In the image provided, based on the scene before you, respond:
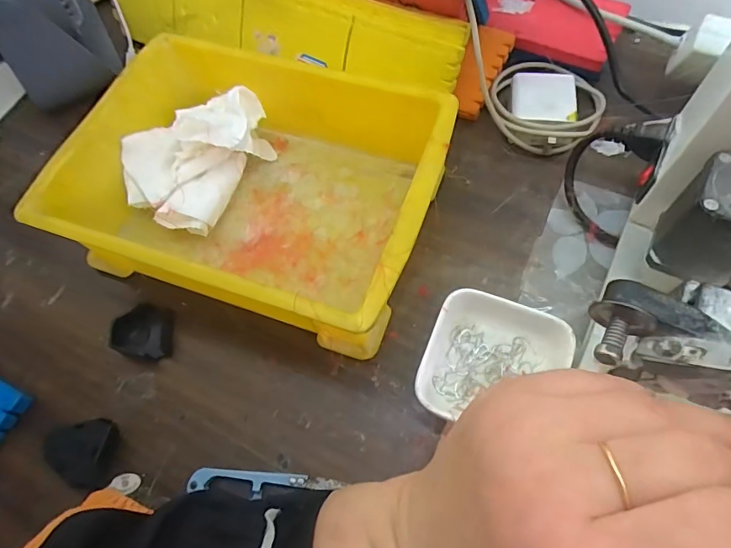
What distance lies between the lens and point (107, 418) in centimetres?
30.6

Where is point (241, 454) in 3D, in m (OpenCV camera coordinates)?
(-0.078, 0.114, 0.297)

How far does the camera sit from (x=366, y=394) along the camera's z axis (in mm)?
305

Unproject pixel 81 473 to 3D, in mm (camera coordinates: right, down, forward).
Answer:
(-172, 121, 288)

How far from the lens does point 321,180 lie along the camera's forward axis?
37.7 cm

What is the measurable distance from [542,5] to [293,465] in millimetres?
428

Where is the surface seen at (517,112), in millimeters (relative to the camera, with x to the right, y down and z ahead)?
(119, -126, 360)

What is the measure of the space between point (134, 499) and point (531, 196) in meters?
0.343

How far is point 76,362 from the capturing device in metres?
0.322

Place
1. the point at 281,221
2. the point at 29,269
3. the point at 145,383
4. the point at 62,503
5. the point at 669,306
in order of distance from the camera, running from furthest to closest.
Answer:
the point at 29,269
the point at 281,221
the point at 145,383
the point at 62,503
the point at 669,306

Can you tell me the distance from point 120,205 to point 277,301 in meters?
0.179

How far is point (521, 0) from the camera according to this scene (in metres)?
0.416

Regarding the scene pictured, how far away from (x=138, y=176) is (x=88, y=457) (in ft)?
0.658

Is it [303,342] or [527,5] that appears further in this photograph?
[527,5]

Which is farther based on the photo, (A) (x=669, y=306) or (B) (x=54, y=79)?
(B) (x=54, y=79)

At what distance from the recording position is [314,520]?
0.645 ft

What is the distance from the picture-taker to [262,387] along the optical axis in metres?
0.313

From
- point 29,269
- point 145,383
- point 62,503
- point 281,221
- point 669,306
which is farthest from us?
point 29,269

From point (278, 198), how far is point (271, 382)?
144 mm

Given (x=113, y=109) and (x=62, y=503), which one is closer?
(x=62, y=503)

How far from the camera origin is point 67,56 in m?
0.402

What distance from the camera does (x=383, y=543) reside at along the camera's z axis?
0.577 ft

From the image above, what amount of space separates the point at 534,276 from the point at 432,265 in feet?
0.237
